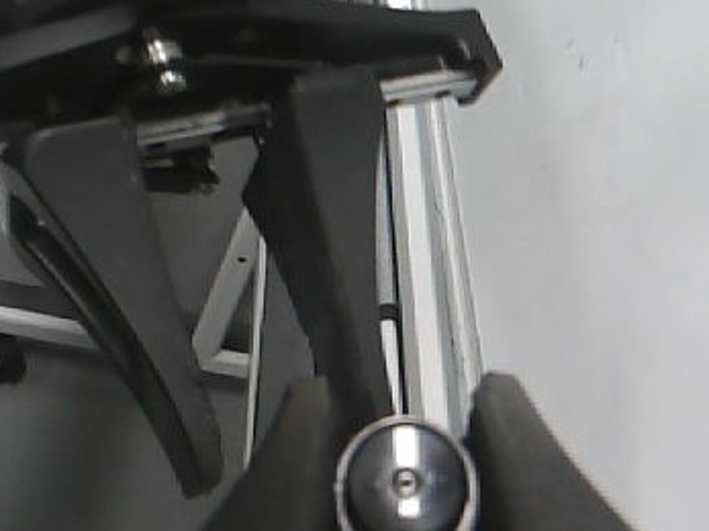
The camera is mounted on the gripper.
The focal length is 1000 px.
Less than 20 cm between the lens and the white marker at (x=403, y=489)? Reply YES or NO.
YES
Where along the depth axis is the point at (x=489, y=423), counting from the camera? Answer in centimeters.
about 10.0 cm
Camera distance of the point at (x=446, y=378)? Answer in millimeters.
about 514 mm
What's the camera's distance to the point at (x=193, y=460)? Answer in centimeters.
about 18.9 cm
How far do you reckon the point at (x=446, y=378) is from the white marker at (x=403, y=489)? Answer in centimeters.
about 41.9 cm
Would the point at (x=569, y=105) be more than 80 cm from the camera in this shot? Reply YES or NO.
NO
